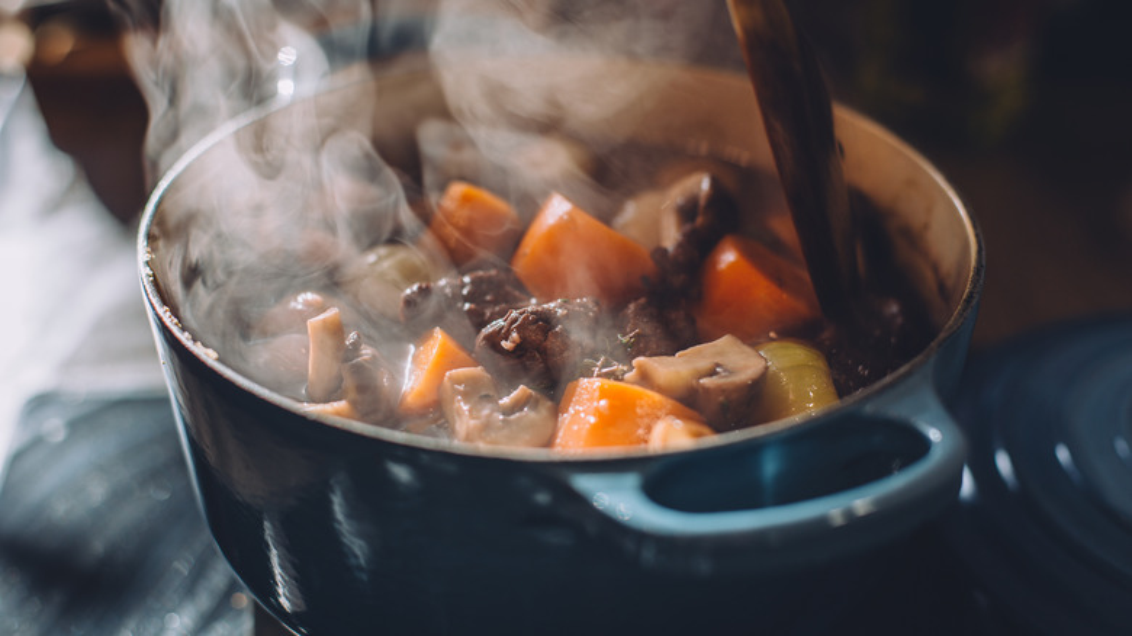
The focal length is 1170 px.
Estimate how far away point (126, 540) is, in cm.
39.4
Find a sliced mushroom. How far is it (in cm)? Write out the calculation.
Position in the image: (707, 379)
Edges: (630, 372), (758, 385)
Span in the image = √((758 − 630)² + (385 − 372)²) = 129 px
Actual span ≈ 4.0 cm
Distance from the camera = focal length × actual span ÷ span in the image = 1170 × 4.0 ÷ 129 = 36.3 cm
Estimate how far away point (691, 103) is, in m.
0.493
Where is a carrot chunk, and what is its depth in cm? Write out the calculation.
Position in the image: (614, 414)
Edges: (559, 417), (697, 413)
Span in the image = √((697 − 559)² + (417 − 413)²) = 138 px
Actual span ≈ 4.2 cm
Distance from the camera = focal length × actual span ÷ span in the image = 1170 × 4.2 ÷ 138 = 35.6 cm
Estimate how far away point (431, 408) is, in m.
0.383
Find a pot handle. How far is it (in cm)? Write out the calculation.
Position in the image: (791, 487)
Edges: (614, 524), (962, 452)
Span in the image = √((962 − 614)² + (524 − 452)²) = 355 px
Actual span ≈ 8.2 cm
Distance from the camera = focal length × actual span ÷ span in the image = 1170 × 8.2 ÷ 355 = 27.0 cm
